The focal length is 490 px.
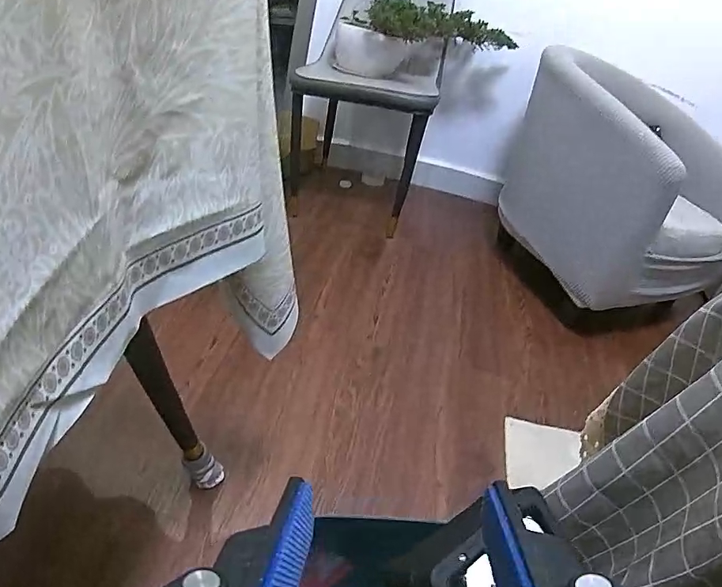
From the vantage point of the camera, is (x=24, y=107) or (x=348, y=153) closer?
(x=24, y=107)

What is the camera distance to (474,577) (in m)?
0.15

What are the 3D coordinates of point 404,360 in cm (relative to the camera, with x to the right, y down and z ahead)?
(9.0, 13.9, 100.4)

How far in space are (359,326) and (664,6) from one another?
5.002 ft

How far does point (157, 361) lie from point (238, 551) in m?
0.49

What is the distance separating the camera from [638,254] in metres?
0.99

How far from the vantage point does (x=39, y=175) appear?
191mm

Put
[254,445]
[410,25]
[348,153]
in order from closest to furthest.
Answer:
1. [254,445]
2. [410,25]
3. [348,153]

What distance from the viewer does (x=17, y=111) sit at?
165 millimetres

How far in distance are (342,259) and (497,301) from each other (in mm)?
423

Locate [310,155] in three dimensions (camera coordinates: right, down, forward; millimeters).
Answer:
(-187, -505, 1718)

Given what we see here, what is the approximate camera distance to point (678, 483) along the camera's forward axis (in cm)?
33.3

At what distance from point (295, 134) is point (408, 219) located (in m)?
0.46

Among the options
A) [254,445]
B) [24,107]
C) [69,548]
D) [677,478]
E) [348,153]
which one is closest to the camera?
[24,107]

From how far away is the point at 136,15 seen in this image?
220mm

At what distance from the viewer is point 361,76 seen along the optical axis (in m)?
1.31

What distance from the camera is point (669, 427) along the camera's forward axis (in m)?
0.34

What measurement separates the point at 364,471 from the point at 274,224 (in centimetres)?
47.8

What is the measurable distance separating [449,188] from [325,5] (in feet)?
2.75

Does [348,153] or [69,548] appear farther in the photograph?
[348,153]

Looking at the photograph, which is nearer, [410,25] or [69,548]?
[69,548]

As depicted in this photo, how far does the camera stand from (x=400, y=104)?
48.06 inches

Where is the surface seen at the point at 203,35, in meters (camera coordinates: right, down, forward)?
(-0.108, -0.178, 0.286)
